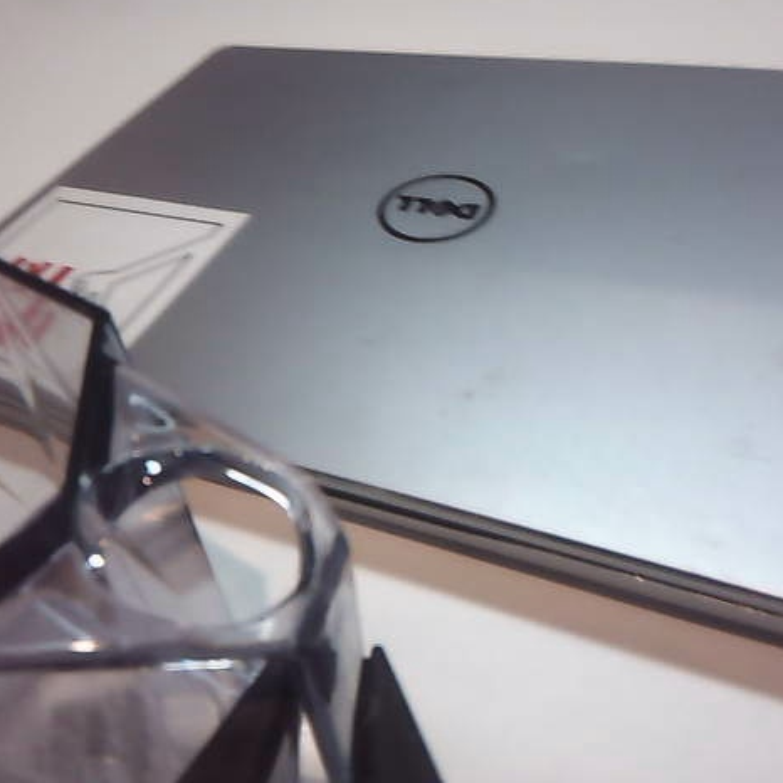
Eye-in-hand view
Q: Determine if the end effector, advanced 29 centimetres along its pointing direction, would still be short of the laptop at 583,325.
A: Nope.
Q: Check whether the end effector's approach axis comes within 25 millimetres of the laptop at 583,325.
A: Nope.
